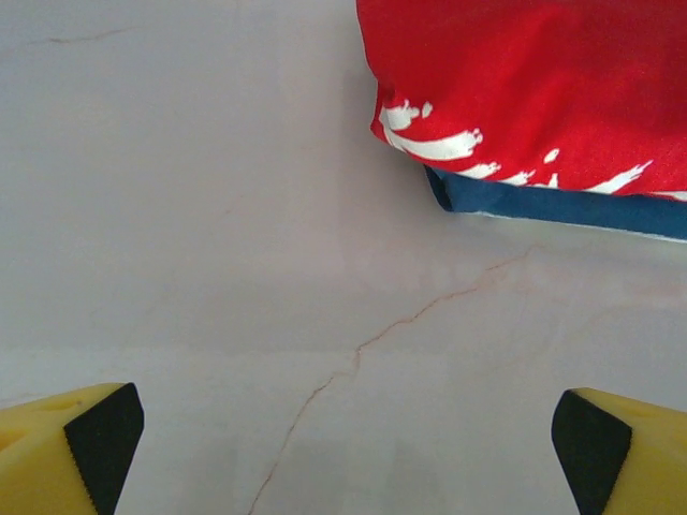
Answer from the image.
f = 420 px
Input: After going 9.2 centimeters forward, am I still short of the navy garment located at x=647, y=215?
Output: yes
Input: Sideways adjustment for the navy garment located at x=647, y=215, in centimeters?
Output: It comes to 14.4 centimeters right.
